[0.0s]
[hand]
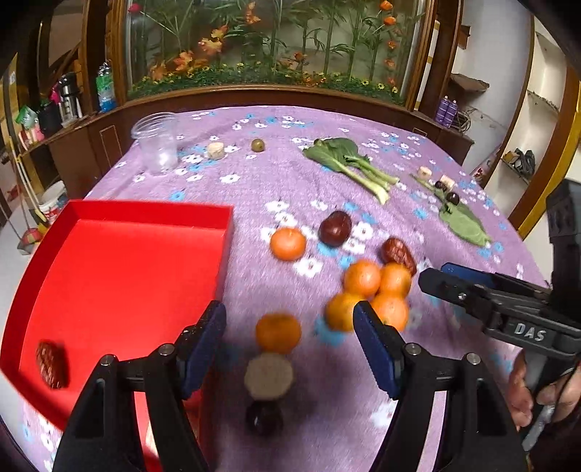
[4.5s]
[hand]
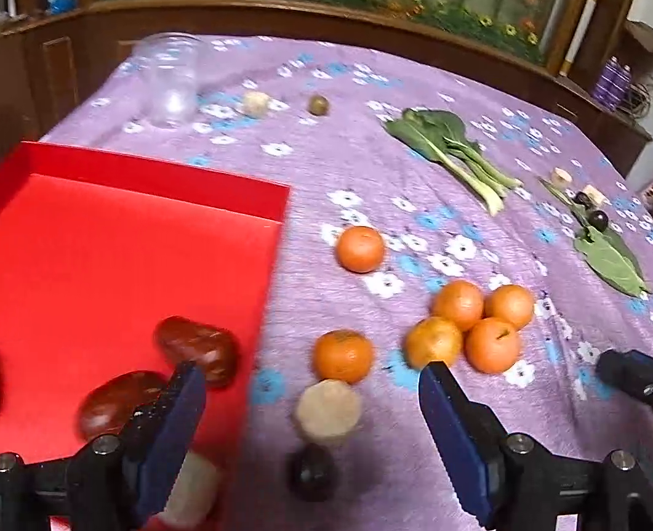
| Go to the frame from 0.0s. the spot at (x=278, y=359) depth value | 0.132 m |
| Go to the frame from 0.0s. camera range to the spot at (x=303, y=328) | 0.170 m |
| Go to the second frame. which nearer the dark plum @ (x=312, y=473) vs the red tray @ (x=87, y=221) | the dark plum |
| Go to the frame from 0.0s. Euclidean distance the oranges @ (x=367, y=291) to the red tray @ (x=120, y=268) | 0.232 m |
